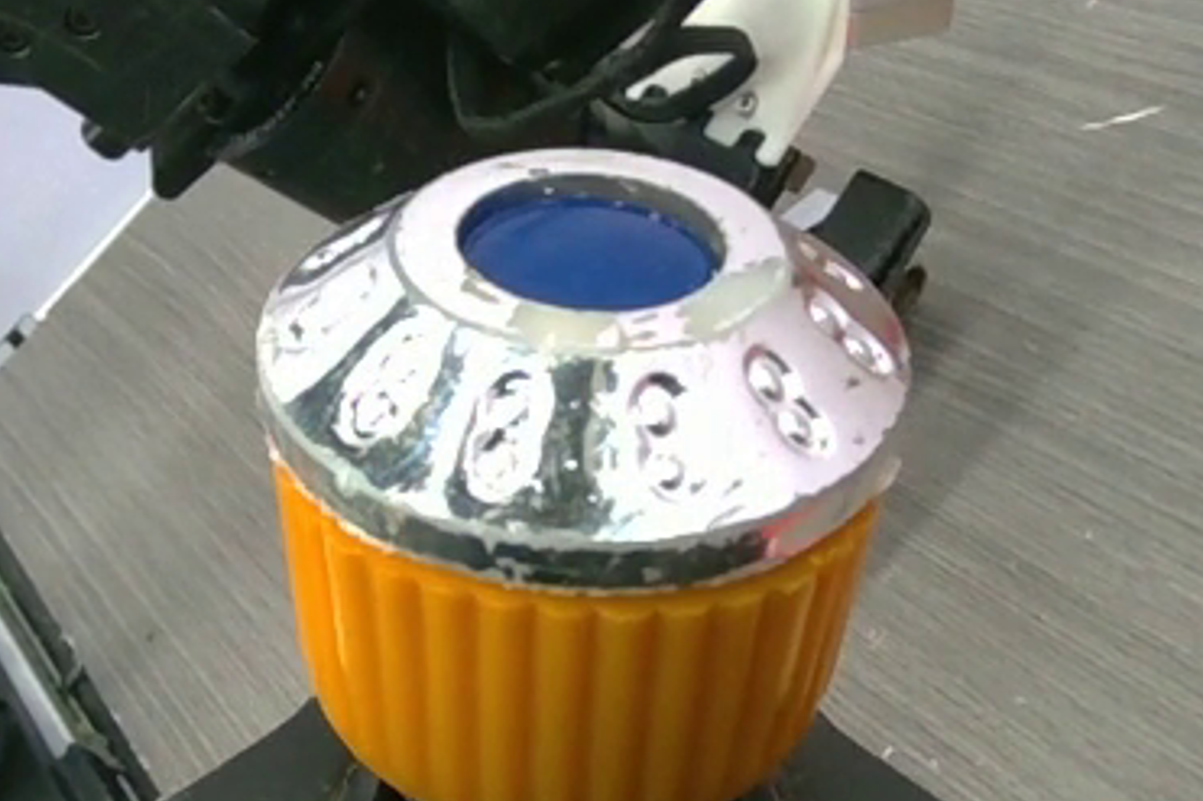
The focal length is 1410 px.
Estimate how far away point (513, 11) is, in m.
0.254
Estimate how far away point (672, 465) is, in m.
0.075
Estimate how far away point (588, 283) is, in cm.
8.5
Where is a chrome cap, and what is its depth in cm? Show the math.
Pixel: (582, 364)
Edges: (261, 369), (906, 369)
Size in the image = 906 - 261 = 645 px
True size ~ 3.8 cm
Distance from the camera = focal length * true size / size in the image = 1410 * 3.8 / 645 = 8.3 cm
